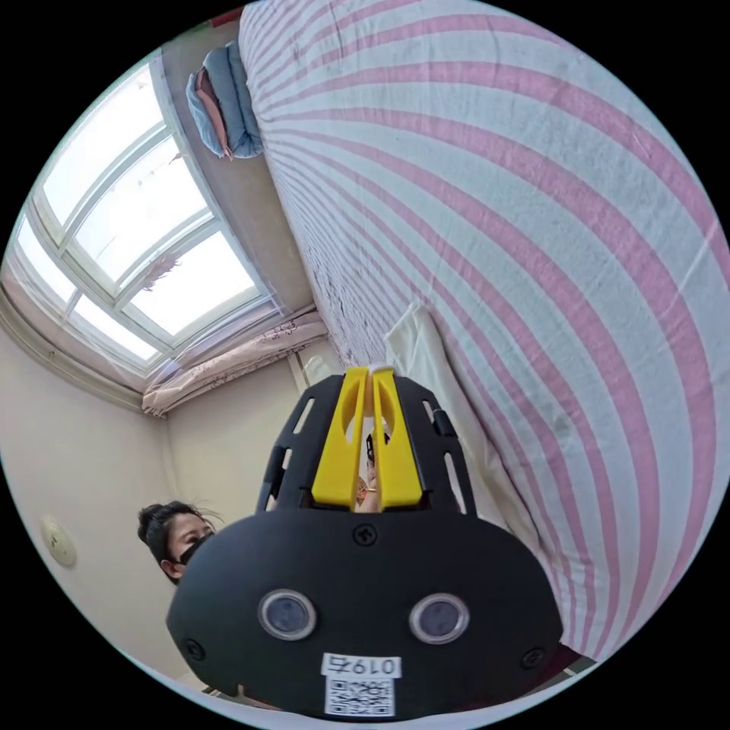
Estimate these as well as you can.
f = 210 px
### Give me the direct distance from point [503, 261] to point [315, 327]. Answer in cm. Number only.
257.5

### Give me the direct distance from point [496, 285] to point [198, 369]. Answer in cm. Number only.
307.6

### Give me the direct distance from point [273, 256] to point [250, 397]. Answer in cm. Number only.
184.3

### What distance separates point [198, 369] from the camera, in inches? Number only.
87.2

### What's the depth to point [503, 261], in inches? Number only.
4.3

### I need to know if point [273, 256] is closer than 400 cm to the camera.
yes

